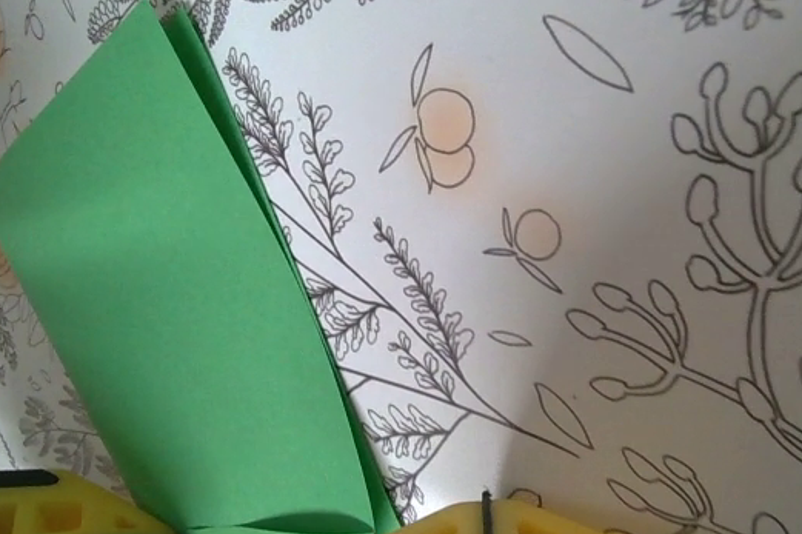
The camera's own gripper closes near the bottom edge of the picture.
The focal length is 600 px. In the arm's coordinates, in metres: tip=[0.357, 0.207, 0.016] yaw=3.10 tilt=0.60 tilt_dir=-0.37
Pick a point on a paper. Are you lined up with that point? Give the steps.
Paper: pixel (522, 94)
Going straight down, the gripper lands at: (499, 518)
Offset right in the picture ~ 0.004 m
Offset up in the picture ~ 0.063 m
Picture right, in the arm's axes = (cos(yaw), sin(yaw)) = (cos(3.10), sin(3.10)) = (-0.999, 0.042)
Picture up, in the arm's axes = (-sin(yaw), cos(yaw)) = (-0.042, -0.999)
Move = offset right * picture right + offset up * picture up = 0.004 * (-0.999, 0.042) + 0.063 * (-0.042, -0.999) = (-0.007, -0.063) m
Target = tip + move = (0.357, 0.207) + (-0.007, -0.063) = (0.350, 0.144) m
Length of the move = sqrt((-0.007)**2 + (-0.063)**2) = 0.063 m
Lined up (within 0.02 m)? 0.063 >= 0.02, so no
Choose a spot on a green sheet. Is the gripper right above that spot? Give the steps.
Green sheet: pixel (128, 210)
Going straight down, the gripper lands at: (499, 518)
Offset right in the picture ~ -0.087 m
Offset up in the picture ~ 0.045 m
Picture right, in the arm's axes = (cos(yaw), sin(yaw)) = (cos(3.10), sin(3.10)) = (-0.999, 0.042)
Picture up, in the arm's axes = (-sin(yaw), cos(yaw)) = (-0.042, -0.999)
Move = offset right * picture right + offset up * picture up = -0.087 * (-0.999, 0.042) + 0.045 * (-0.042, -0.999) = (0.085, -0.049) m
Target = tip + move = (0.357, 0.207) + (0.085, -0.049) = (0.442, 0.158) m
Length of the move = sqrt(0.085**2 + (-0.049)**2) = 0.098 m
Lined up (within 0.02 m)? 0.098 >= 0.02, so no
